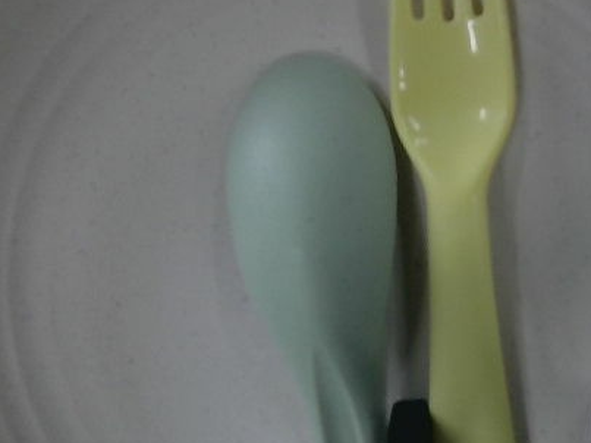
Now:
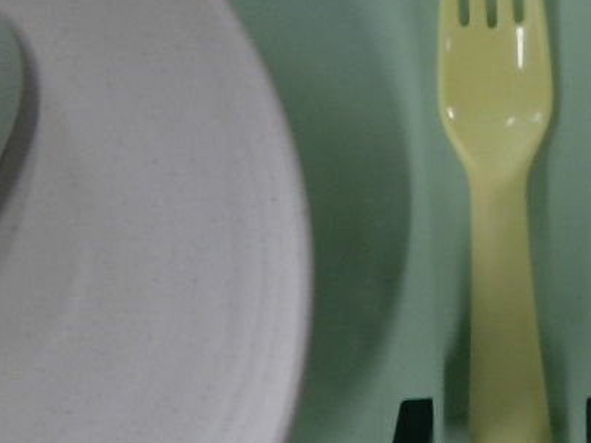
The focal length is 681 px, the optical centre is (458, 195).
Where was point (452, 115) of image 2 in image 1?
moved
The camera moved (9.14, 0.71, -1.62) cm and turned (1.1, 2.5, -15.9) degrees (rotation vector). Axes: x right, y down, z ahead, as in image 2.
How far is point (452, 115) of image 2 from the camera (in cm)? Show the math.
Match in image 1: it moved, so can't triangulate
Depth by eye ~ 15.7 cm
